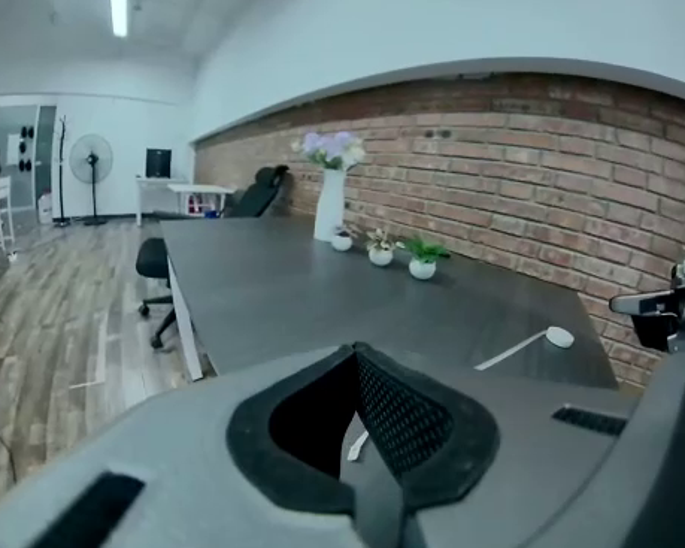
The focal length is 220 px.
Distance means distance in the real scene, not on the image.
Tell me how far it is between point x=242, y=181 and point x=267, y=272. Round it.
1.9 m

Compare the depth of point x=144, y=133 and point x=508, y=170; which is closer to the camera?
Point x=508, y=170

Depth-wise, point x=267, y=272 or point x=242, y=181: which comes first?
Point x=267, y=272

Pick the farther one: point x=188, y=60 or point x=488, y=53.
Point x=188, y=60

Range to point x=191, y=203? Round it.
2.0 m

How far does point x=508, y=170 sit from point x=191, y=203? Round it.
2.5 m

